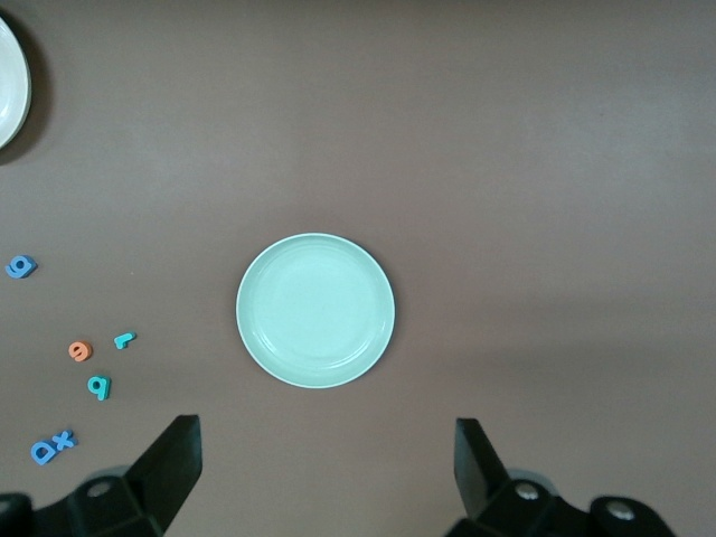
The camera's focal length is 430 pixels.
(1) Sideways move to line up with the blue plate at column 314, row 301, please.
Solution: Roughly 1.8 in left.
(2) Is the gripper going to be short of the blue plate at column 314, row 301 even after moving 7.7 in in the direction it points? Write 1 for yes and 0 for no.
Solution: 1
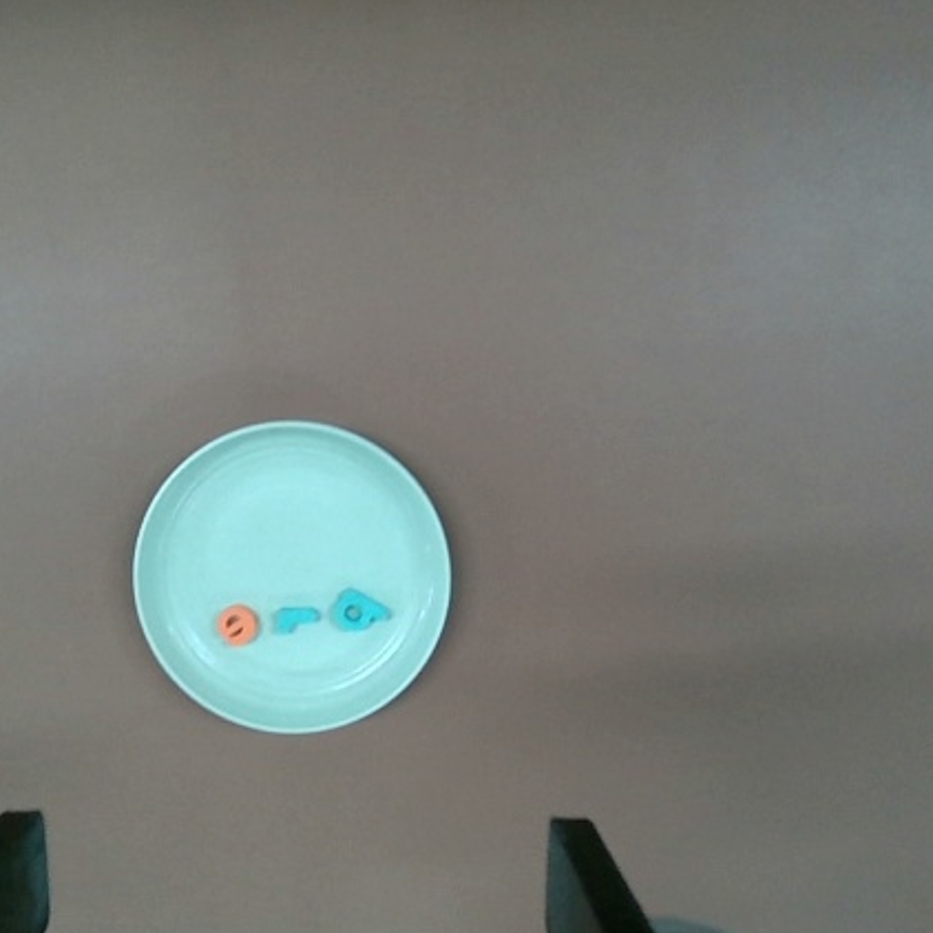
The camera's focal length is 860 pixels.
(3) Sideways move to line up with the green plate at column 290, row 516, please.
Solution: Roughly 1.2 in left.
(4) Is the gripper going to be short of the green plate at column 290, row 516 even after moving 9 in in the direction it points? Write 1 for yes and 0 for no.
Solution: 1
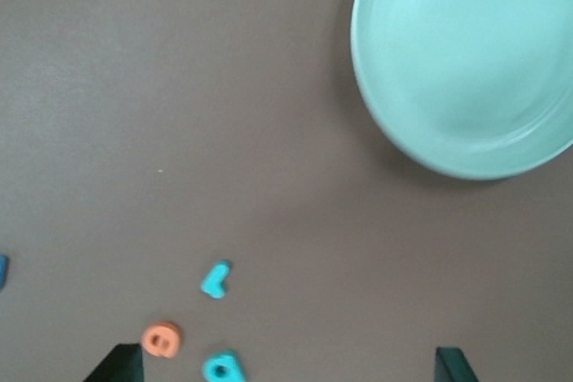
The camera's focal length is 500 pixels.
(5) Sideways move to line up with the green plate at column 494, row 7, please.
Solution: Roughly 5.2 in right.
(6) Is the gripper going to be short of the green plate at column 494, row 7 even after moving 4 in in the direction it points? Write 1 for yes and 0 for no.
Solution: 1
